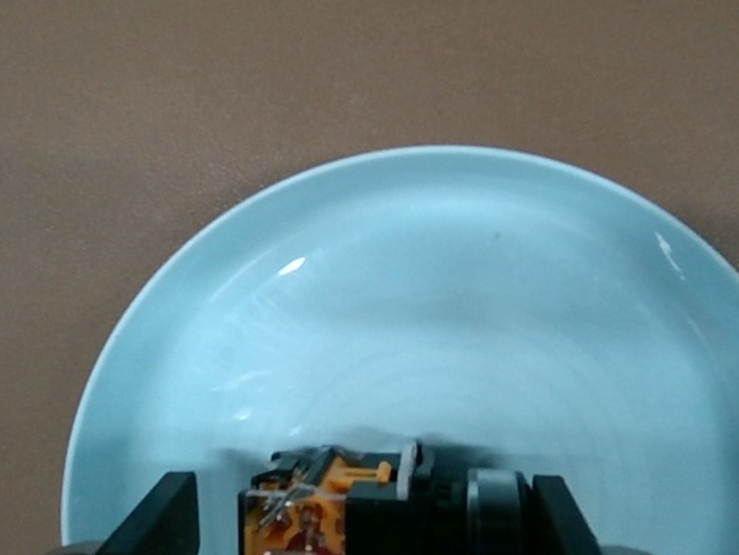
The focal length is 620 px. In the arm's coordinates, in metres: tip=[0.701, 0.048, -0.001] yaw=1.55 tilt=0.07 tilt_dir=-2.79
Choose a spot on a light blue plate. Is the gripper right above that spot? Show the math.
Light blue plate: at (460, 290)
Going straight down, the gripper lands at: (363, 513)
Gap right in the image ≈ 0.026 m
Gap up in the image ≈ 0.060 m
Image right, in the arm's axes = (cos(yaw), sin(yaw)) = (cos(1.55), sin(1.55)) = (0.021, 1.000)
Image up, in the arm's axes = (-sin(yaw), cos(yaw)) = (-1.000, 0.021)
Move = gap right × image right + gap up × image up = 0.026 × (0.021, 1.000) + 0.060 × (-1.000, 0.021) = (-0.059, 0.027) m
Target = tip + move = (0.701, 0.048) + (-0.059, 0.027) = (0.642, 0.075) m
Length of the move = √((-0.059)² + 0.027²) = 0.065 m
Lined up (within 0.02 m)? 0.065 ≥ 0.02, so no
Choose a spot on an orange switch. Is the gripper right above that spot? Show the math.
Orange switch: at (364, 544)
Going straight down, the gripper lands at: (363, 513)
Gap right in the image ≈ 0.003 m
Gap up in the image ≈ 0.006 m, ignoring height (the point only appears below the landing spot because of the viewpoint)
Image right, in the arm's axes = (cos(yaw), sin(yaw)) = (cos(1.55), sin(1.55)) = (0.021, 1.000)
Image up, in the arm's axes = (-sin(yaw), cos(yaw)) = (-1.000, 0.021)
Move = gap right × image right + gap up × image up = 0.003 × (0.021, 1.000) + 0.006 × (-1.000, 0.021) = (-0.006, 0.003) m
Target = tip + move = (0.701, 0.048) + (-0.006, 0.003) = (0.695, 0.051) m
Length of the move = √((-0.006)² + 0.003²) = 0.007 m
Lined up (within 0.02 m)? 0.007 < 0.02, so yes
